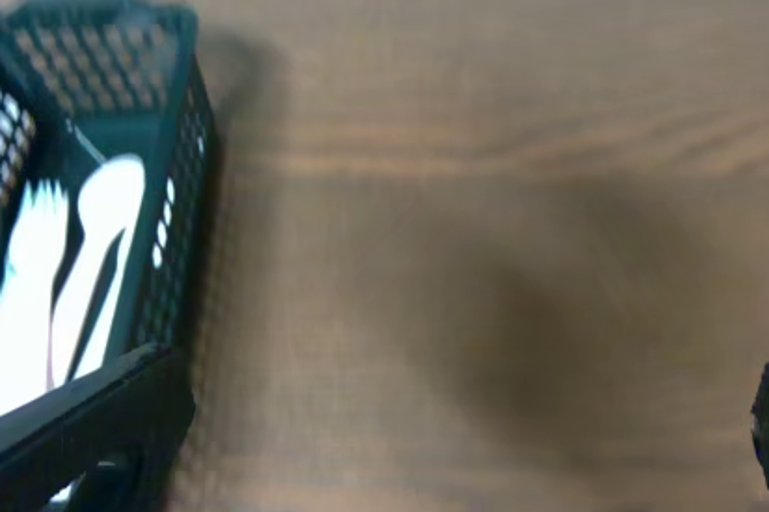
Prompt: Are the gripper fingertips closer than 0.5 meters to the fork? Yes or no?
Response: yes

Prompt: You're trying to reach the black basket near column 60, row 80. Move left or right?
Response: left

